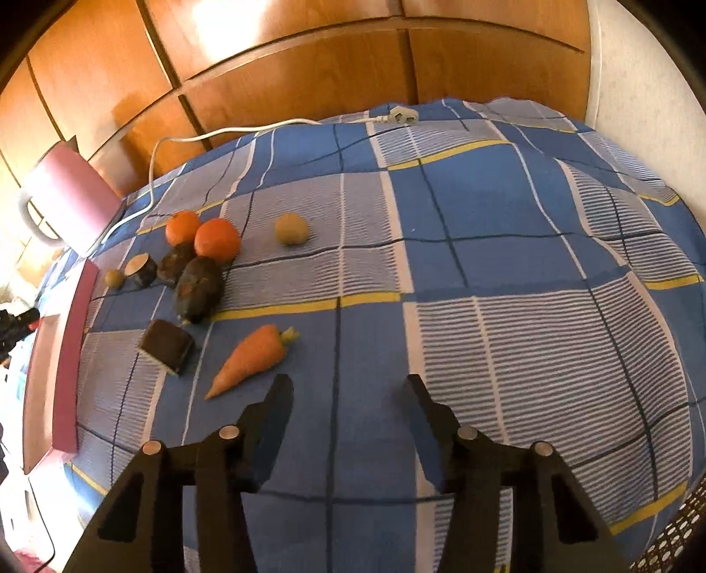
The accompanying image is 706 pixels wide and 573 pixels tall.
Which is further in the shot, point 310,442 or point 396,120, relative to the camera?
point 396,120

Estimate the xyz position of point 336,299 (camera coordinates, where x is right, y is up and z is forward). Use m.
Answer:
(-0.007, 0.005, 0.161)

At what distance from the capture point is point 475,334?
0.428 ft

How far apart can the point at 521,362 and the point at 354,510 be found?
106mm

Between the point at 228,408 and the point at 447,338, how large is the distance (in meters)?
0.12

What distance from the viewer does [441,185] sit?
0.20 metres

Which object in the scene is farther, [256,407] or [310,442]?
[310,442]

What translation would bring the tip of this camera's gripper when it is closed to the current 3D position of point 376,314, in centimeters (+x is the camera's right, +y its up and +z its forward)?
(1.5, 3.3, 2.0)

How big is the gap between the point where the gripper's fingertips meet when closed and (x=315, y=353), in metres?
0.03

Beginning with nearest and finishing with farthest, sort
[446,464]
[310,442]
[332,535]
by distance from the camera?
[446,464] < [332,535] < [310,442]

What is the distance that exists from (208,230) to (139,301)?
4.43 inches

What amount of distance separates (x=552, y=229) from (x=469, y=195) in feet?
0.24

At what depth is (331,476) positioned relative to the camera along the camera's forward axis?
10.4 centimetres

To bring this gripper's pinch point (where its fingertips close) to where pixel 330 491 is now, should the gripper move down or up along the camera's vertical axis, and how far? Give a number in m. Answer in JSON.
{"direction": "down", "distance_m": 0.044}

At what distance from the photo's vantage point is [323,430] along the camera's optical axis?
11.8 centimetres

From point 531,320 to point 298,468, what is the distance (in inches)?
5.65

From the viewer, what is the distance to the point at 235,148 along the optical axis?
34.1 cm

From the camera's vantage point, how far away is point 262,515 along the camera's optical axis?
9.6 centimetres

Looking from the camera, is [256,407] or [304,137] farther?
[304,137]

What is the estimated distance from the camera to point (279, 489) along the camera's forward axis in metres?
0.10

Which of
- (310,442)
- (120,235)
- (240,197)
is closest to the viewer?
(310,442)

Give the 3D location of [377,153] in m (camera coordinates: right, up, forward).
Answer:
(0.030, 0.156, 0.240)

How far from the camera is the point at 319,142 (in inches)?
10.59

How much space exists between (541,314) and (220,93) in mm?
524

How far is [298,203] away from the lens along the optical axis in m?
0.23

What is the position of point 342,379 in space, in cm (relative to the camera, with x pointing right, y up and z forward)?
(-0.2, -3.5, 13.2)

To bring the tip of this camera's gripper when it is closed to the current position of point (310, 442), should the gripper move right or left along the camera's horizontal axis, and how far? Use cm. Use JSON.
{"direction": "left", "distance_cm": 1.8}
